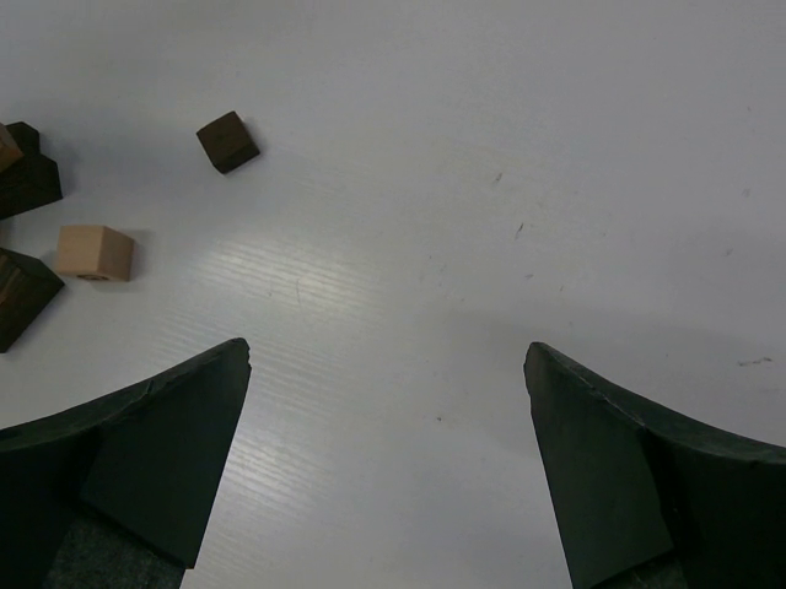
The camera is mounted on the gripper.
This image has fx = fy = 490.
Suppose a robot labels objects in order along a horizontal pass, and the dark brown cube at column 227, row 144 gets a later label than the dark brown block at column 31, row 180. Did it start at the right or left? left
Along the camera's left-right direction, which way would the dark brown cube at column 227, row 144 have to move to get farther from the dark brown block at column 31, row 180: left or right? right
